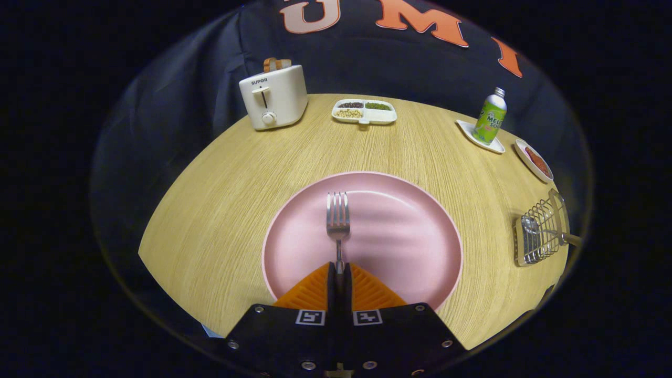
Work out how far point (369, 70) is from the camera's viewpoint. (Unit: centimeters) 50.0 centimeters.
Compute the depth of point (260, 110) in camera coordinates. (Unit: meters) 0.319 meters.
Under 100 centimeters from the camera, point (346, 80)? Yes.
